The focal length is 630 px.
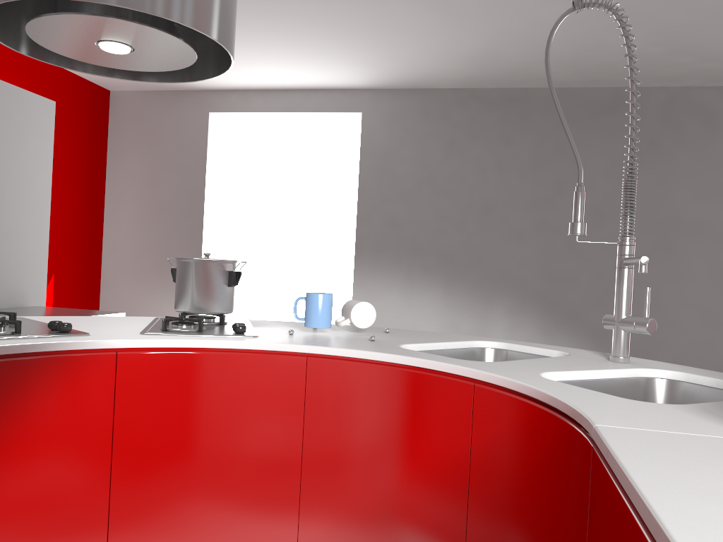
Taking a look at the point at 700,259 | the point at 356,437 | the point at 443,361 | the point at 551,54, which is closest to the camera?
the point at 443,361

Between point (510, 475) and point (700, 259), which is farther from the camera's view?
point (700, 259)

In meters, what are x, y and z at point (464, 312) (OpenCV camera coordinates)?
(0.85, 0.34, 5.14)

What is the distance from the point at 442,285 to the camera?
5179mm

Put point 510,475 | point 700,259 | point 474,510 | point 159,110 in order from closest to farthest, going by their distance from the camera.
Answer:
point 510,475
point 474,510
point 700,259
point 159,110

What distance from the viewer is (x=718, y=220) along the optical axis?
4756mm

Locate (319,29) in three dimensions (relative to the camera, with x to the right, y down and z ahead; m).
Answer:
(-0.27, -1.56, 4.03)

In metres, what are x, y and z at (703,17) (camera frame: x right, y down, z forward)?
(1.94, -1.44, 3.55)

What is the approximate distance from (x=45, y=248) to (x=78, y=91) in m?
1.55

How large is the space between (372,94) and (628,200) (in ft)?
13.2

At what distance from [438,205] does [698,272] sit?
2052 mm

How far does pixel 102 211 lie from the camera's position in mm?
5797

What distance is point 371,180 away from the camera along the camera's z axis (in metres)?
5.31

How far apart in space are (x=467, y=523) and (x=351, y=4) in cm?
312

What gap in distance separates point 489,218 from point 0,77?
3.83 meters

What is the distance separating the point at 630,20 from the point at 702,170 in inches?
66.2

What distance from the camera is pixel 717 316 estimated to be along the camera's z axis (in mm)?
4754

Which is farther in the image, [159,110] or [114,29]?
[159,110]

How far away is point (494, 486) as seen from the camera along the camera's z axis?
125cm

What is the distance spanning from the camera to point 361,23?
12.8ft

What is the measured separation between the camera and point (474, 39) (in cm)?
406

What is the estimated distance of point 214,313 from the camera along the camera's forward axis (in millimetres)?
1876

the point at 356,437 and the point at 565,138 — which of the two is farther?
the point at 565,138
